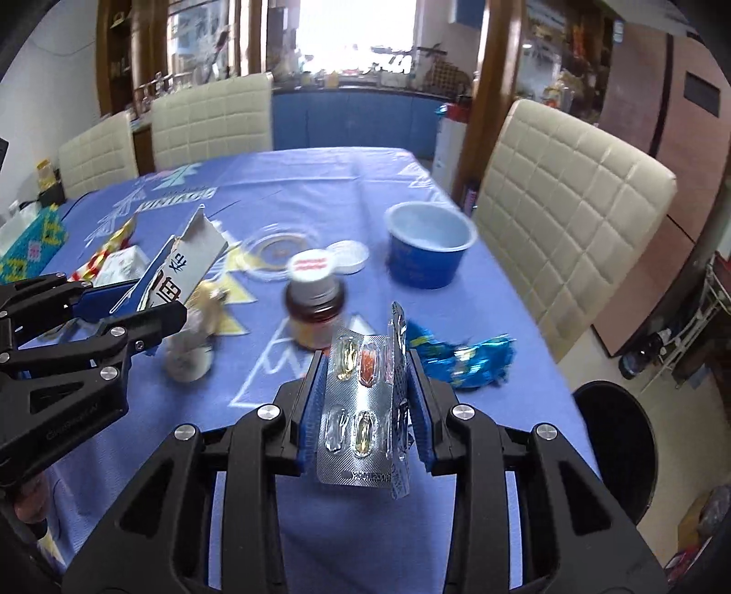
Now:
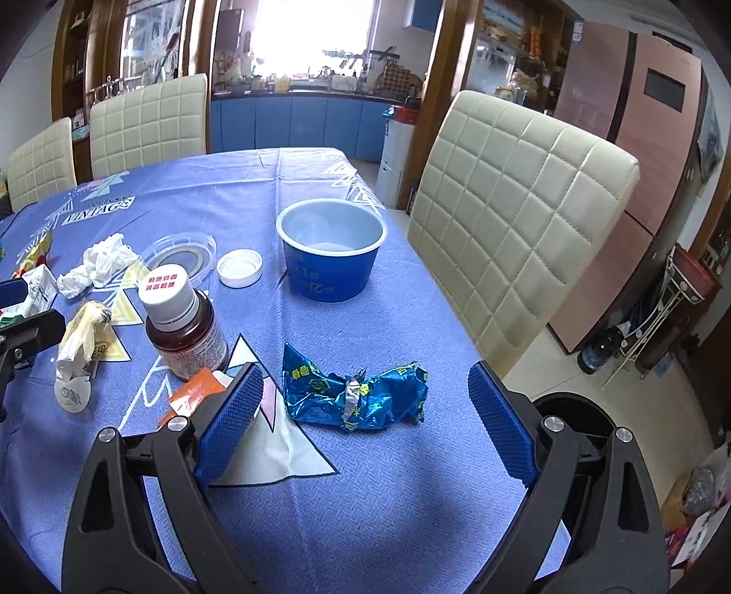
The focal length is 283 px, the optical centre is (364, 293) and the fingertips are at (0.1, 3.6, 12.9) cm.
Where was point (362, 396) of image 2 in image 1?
[470, 358]
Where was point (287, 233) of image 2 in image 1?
[396, 230]
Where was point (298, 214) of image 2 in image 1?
[399, 214]
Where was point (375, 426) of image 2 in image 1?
[472, 385]
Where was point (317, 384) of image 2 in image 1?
[431, 350]
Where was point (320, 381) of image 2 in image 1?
[434, 348]
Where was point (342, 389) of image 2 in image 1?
[450, 354]
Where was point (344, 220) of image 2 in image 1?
[436, 221]
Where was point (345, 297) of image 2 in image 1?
[440, 285]
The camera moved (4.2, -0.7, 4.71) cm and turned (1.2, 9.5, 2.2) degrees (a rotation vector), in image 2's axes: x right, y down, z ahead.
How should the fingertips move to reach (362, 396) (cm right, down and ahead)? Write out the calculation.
Match in image 1: (470, 358)
Lens distortion: too large to triangulate
Estimated depth ~ 13.5 cm
Right of the camera ~ -0.1 cm
Down from the camera ~ 5.2 cm
From the fingertips = (right, down, depth) - fingertips = (-0.1, 5.2, 13.5) - (0.1, 3.6, 12.9) = (-0.2, 1.6, 0.6) cm
Between the fingers? maybe
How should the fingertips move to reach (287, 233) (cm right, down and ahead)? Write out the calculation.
Match in image 1: (396, 230)
Lens distortion: small
With the camera's turn undone = (396, 230) rotated by (-1.2, -9.5, -2.2) degrees = (347, 236)
Parallax in x = 347 - 287 = 60 px
Pixels from centre = 347 - 364 = -17 px
Depth = (focal length * move right - pixels from centre * move ahead) / parallax = (283 * 4.2 - (-17) * 4.71) / 60 = (1188.6 - (-80.07)) / 60 = 1268.67 / 60 = 21.1 cm
Right of the camera ~ -6.0 cm
Down from the camera ~ -4.7 cm
From the fingertips = (right, down, depth) - fingertips = (-6.0, -4.7, 21.1) - (0.1, 3.6, 12.9) = (-6.1, -8.3, 8.2) cm
Between the fingers? no
